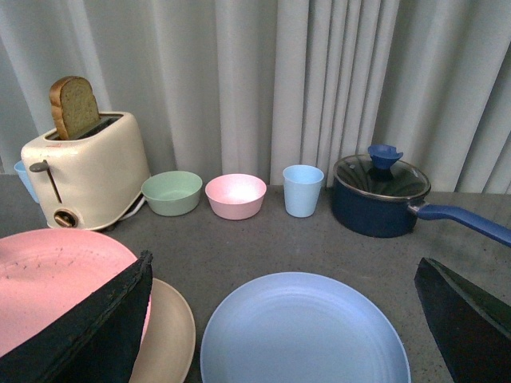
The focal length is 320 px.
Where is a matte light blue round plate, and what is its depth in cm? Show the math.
Position in the image: (297, 327)
Edge pixels: (206, 327), (393, 327)
Apparent span = 393 - 206 = 187 px
Physical span: about 21.4 cm
Distance = focal length * physical span / apparent span = 320 * 21.4 / 187 = 36.6 cm
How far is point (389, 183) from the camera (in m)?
0.53
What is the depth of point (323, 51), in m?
0.54
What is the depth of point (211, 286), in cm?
44.7
